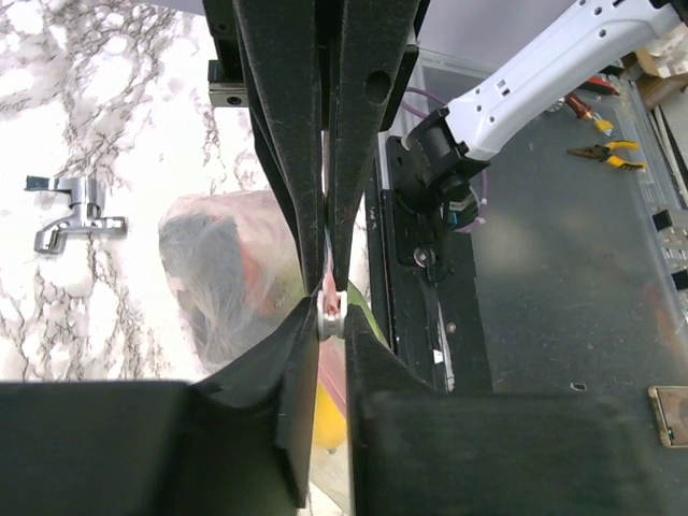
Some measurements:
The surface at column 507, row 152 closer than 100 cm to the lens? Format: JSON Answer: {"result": true}
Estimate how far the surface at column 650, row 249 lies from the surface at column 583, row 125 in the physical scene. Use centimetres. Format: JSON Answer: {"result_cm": 25.3}
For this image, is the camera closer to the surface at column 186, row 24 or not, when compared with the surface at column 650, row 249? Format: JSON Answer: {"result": true}
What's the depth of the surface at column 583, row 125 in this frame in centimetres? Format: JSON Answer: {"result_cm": 76.8}
